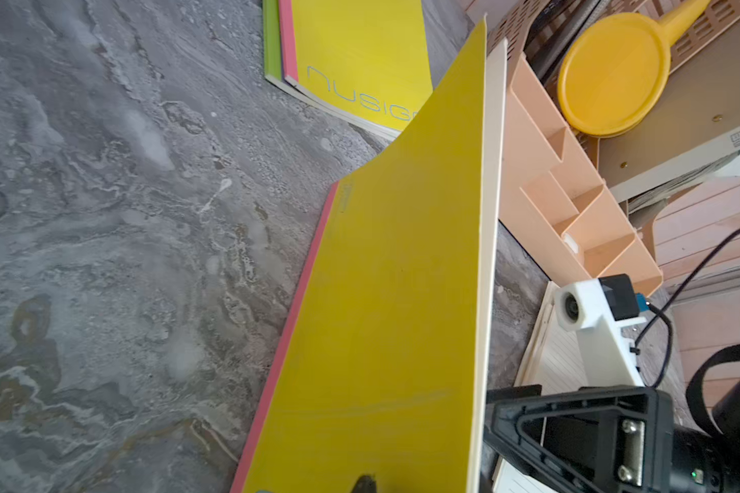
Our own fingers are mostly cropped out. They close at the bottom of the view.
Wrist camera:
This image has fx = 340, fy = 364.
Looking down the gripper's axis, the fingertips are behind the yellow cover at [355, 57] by 28.6 centimeters.
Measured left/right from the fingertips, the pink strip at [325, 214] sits 6.7 centimeters to the left.
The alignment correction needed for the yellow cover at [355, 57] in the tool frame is 5.5 centimeters to the left and 12.3 centimeters up.
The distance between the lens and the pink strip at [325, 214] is 24.2 centimeters.
